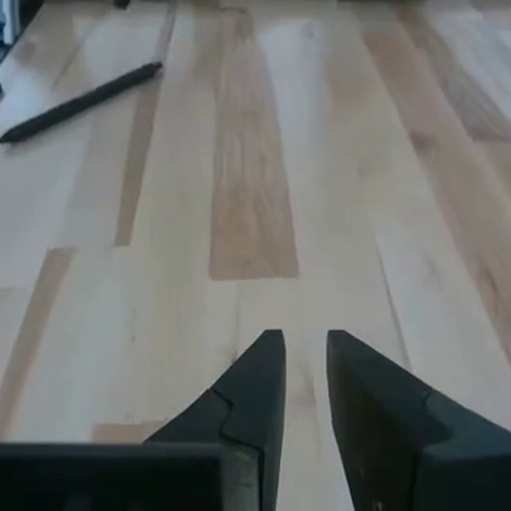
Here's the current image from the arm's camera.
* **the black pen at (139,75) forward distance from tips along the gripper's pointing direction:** 314 millimetres.
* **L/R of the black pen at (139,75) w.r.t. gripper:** Left.
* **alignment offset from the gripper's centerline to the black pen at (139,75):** Left 109 millimetres, up 66 millimetres.
